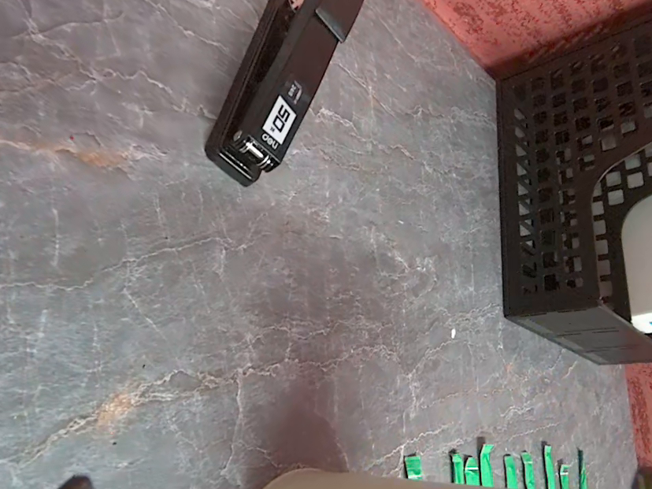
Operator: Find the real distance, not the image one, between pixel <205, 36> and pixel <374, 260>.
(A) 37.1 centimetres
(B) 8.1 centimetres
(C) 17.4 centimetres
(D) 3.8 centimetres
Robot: (C) 17.4 centimetres
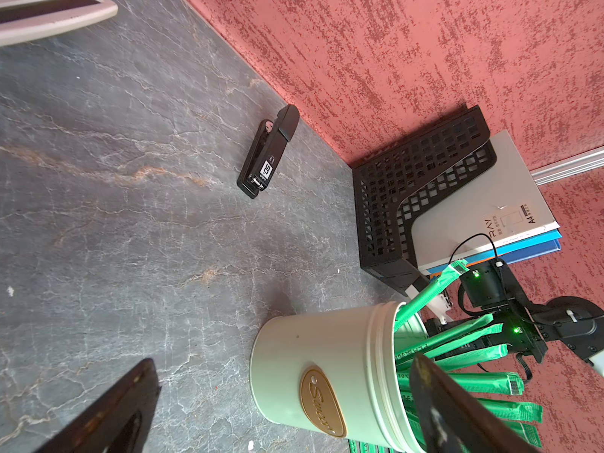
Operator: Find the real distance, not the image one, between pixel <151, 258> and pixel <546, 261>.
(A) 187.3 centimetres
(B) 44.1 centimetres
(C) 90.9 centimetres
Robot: (C) 90.9 centimetres
